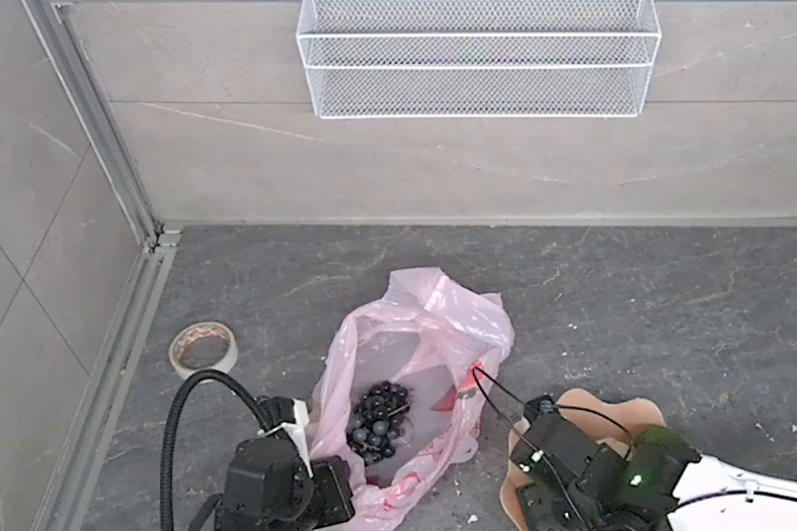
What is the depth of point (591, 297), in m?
1.14
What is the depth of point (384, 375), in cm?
104.3
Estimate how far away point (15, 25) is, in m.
0.92
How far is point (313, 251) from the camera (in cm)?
119.6
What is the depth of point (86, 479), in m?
0.97
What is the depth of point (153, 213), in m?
1.24
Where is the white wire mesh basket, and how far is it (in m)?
(368, 59), 0.956 m
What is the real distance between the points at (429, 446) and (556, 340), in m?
0.28
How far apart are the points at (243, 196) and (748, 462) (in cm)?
87.0
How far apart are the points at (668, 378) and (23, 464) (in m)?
0.86
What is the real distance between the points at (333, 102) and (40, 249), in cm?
43.1
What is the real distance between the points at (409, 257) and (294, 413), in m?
0.44
